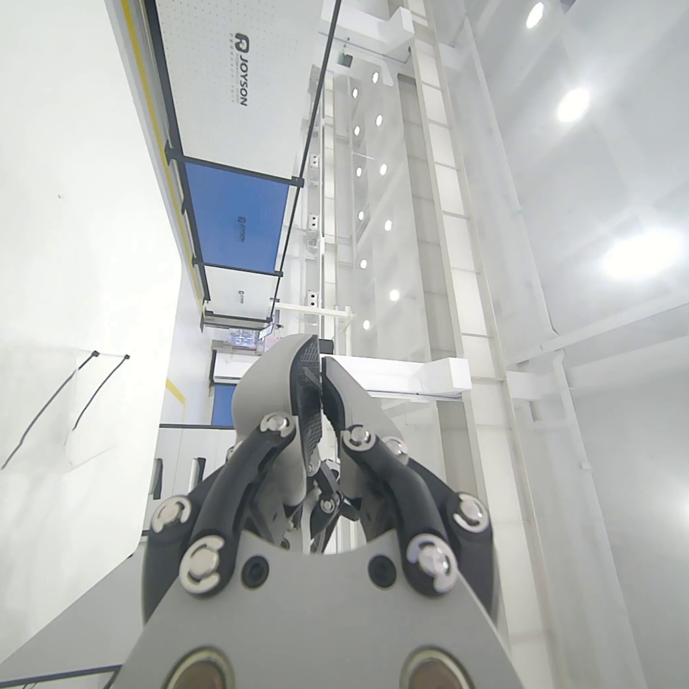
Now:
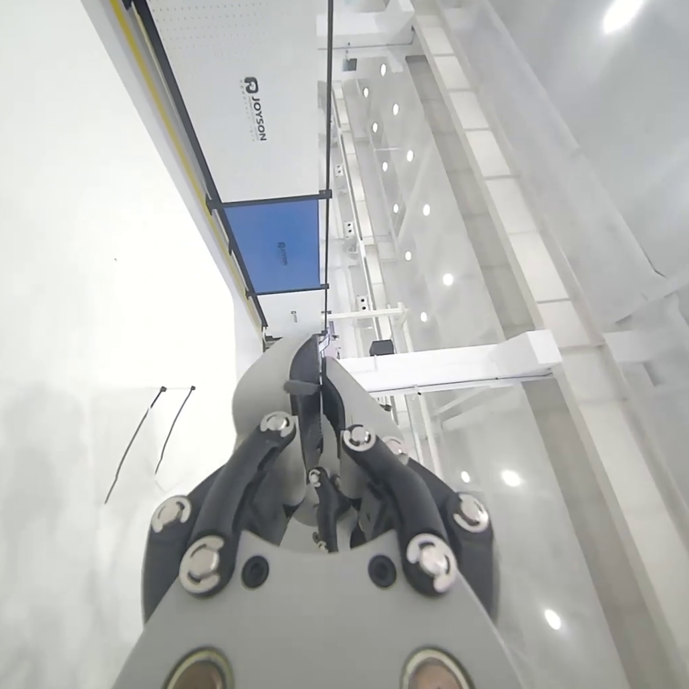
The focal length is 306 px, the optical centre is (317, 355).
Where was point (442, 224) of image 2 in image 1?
[399, 242]
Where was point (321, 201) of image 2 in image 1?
[292, 187]
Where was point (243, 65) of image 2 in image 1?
[237, 19]
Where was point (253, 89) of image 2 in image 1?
[243, 47]
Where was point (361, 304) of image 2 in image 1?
[311, 299]
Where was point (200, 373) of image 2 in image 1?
[135, 341]
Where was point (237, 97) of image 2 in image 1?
[224, 50]
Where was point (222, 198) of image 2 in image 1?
[185, 151]
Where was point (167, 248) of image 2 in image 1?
[124, 199]
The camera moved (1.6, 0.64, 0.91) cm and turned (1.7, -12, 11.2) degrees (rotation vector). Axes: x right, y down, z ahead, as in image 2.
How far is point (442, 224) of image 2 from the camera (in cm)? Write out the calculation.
Match in image 1: (399, 242)
Lens distortion: small
Without the rotation = (399, 242) rotated by (-1.7, 12, -11.2) degrees = (446, 223)
Parallax in x = 446 − 442 = 4 px, too small to triangulate
Depth ≈ 436.2 cm
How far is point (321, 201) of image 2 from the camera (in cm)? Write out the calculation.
Match in image 1: (292, 187)
Lens distortion: small
Without the rotation = (292, 187) rotated by (-1.7, 12, -11.2) degrees = (325, 201)
Parallax in x = 325 − 321 = 4 px, too small to triangulate
Depth ≈ 258.7 cm
